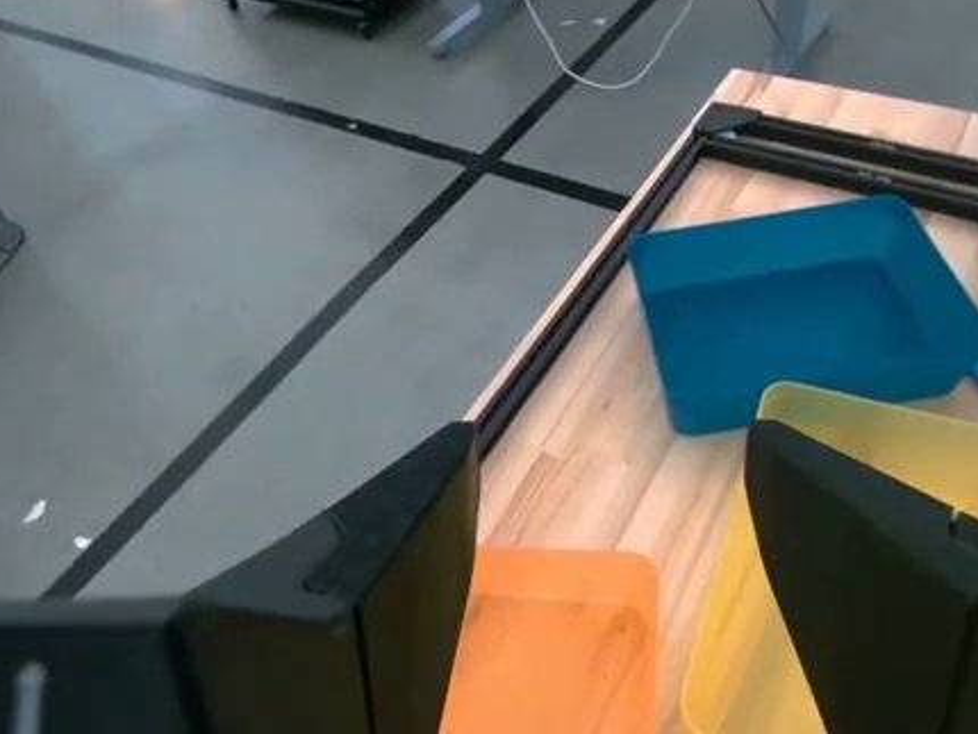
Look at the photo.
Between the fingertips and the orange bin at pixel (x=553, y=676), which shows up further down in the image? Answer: the orange bin at pixel (x=553, y=676)
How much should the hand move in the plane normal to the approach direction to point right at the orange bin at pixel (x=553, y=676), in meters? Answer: left: 0.010 m, down: 0.332 m
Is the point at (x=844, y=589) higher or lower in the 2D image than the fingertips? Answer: lower
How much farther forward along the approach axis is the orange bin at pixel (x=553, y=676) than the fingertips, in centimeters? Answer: 28.9 cm
